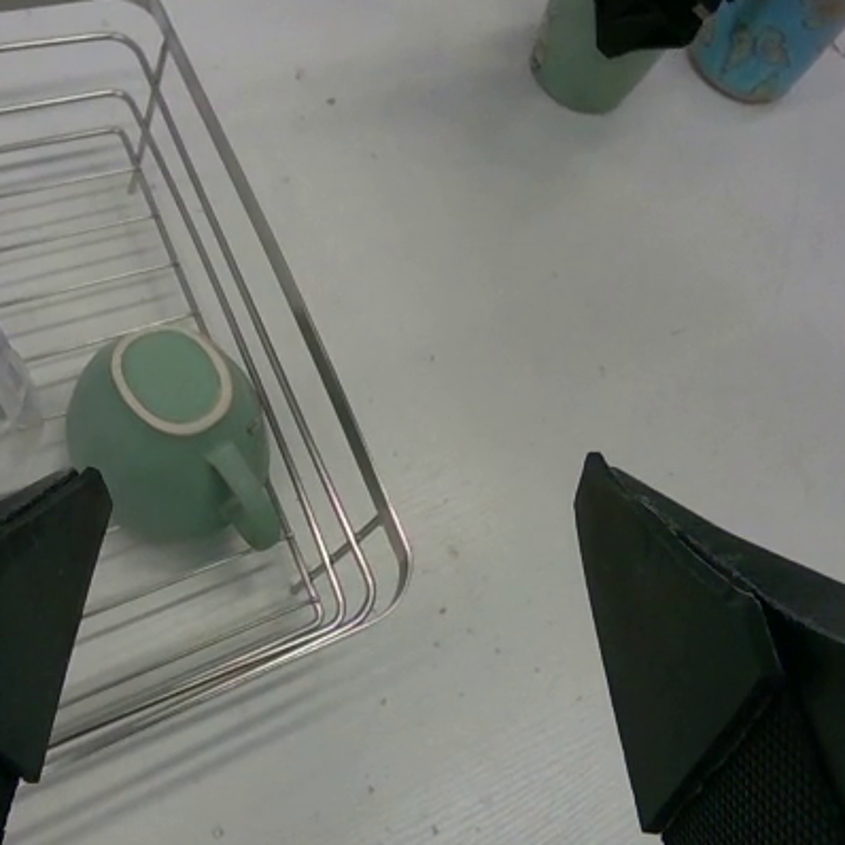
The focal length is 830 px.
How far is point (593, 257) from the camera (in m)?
0.500
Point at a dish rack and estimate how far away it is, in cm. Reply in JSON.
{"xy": [35, 117], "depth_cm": 45.4}
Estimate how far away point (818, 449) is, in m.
0.478
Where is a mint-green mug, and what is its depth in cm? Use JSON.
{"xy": [166, 415], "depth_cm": 31.4}
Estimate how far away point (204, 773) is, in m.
0.341
